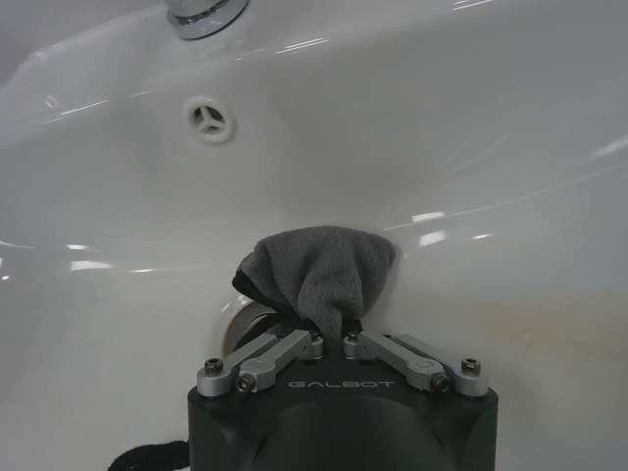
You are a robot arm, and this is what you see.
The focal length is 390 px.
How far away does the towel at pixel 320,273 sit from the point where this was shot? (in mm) 184
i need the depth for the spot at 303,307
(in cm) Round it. 18
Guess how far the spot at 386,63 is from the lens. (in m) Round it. 0.18
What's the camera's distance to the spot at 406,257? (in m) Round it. 0.22
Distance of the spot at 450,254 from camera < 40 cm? Yes
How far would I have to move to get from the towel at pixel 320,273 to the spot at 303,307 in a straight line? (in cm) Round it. 2
